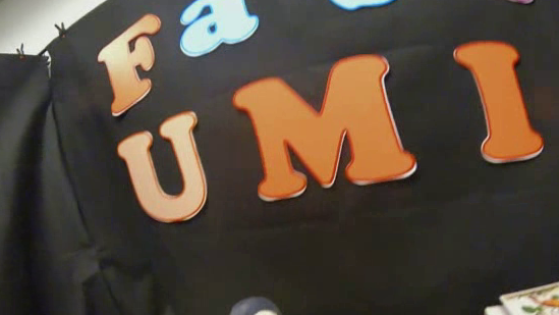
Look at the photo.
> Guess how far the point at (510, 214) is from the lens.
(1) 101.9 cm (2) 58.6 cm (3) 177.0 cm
2
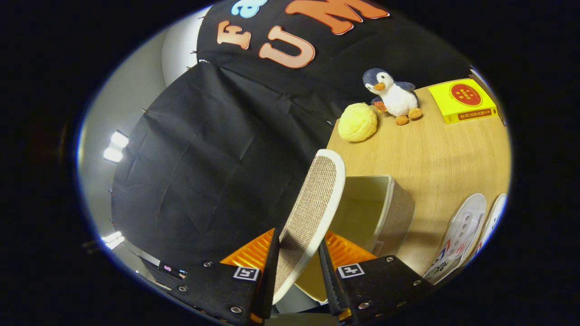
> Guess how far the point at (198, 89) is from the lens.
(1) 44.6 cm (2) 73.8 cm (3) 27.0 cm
2
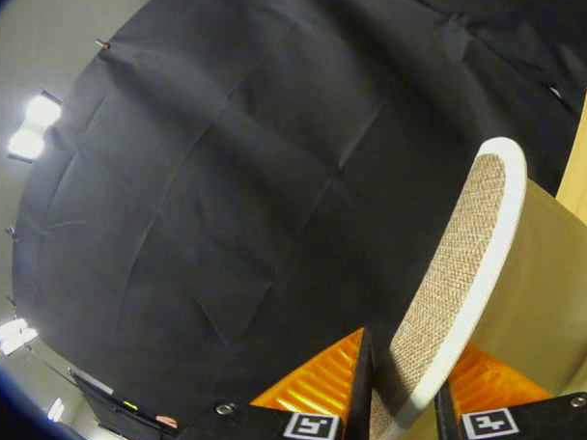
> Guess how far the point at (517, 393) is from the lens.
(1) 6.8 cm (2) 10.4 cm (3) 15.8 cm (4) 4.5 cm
1
